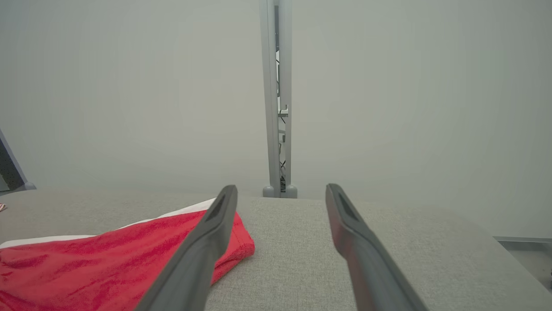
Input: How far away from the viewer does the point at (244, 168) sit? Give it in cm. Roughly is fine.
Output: 71 cm
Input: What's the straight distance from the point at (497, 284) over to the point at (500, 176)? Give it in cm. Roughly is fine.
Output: 55 cm
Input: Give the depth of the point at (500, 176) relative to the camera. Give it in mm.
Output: 608 mm
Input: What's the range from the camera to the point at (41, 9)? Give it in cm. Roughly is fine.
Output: 59 cm
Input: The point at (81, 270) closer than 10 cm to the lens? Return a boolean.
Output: False
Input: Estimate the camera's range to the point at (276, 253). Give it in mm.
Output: 279 mm
